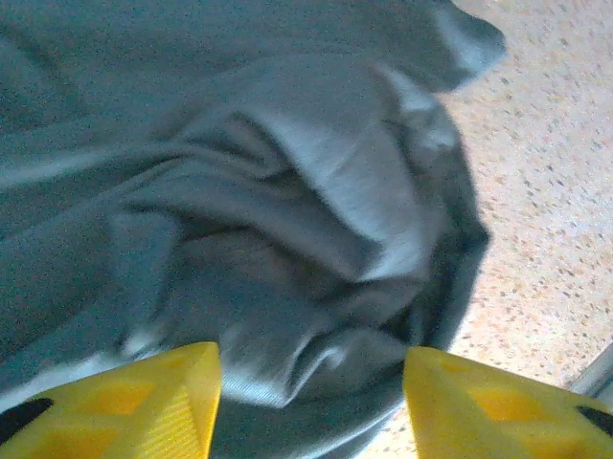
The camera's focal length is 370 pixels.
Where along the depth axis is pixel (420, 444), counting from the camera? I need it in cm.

The depth is 8.4 centimetres.

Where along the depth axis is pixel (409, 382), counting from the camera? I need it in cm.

The depth is 9.1 centimetres.

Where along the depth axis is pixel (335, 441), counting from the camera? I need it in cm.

The depth is 13.6 centimetres.

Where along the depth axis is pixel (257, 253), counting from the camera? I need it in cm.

The depth is 14.2 centimetres.

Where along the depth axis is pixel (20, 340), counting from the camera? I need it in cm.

The depth is 12.2 centimetres.

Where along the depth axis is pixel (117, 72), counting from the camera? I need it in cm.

The depth is 14.8 centimetres.

